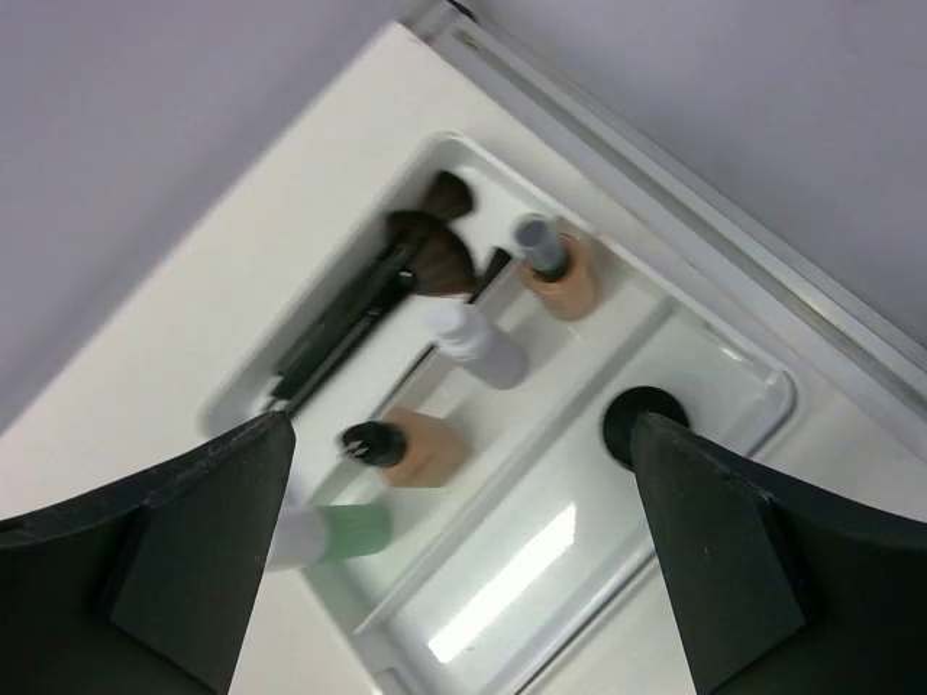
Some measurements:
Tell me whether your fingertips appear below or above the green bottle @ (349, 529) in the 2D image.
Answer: above
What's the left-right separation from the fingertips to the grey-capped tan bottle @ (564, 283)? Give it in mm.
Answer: right 54 mm
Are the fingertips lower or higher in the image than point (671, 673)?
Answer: higher
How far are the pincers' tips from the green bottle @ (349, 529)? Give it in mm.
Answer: about 194 mm
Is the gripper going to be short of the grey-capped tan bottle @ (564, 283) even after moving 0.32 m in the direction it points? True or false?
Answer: false
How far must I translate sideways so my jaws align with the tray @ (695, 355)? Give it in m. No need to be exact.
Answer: right 0.13 m
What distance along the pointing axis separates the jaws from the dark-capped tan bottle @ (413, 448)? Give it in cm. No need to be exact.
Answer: about 7 cm
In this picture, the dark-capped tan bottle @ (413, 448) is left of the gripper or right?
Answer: left
